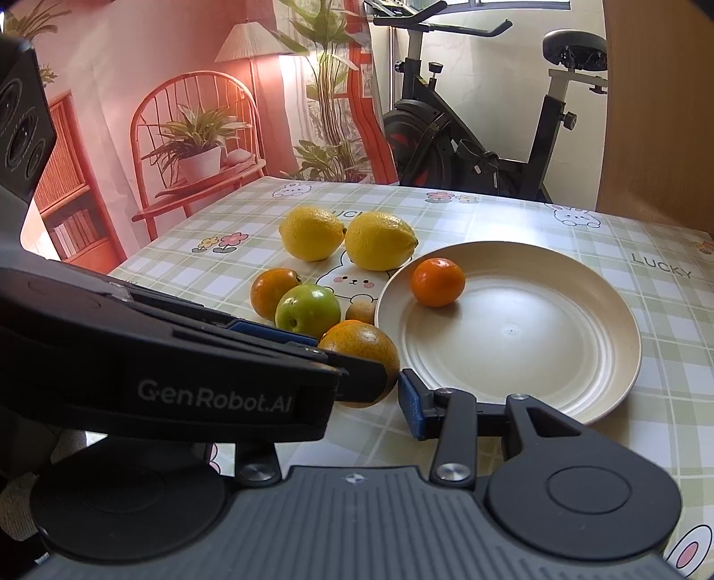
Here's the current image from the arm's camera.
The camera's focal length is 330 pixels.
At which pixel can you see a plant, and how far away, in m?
(196,147), 0.794 m

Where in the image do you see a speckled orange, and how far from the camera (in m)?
(364,345), 0.150 m

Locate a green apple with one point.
(308,307)

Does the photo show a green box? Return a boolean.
False

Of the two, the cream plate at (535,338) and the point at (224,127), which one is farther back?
point at (224,127)

